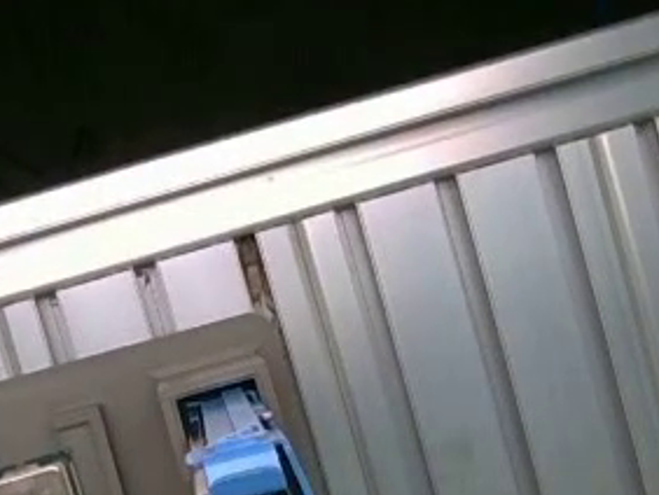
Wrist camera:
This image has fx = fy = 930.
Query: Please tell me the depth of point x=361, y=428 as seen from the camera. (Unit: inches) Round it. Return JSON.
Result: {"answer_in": 14}
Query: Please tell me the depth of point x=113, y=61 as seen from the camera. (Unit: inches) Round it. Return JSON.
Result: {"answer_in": 46}
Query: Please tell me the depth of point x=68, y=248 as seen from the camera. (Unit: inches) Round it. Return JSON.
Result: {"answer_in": 14}
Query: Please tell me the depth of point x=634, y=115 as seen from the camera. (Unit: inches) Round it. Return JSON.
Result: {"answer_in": 15}
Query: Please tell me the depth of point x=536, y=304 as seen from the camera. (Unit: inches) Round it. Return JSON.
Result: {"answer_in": 15}
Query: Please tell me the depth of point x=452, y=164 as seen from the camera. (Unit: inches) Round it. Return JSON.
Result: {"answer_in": 15}
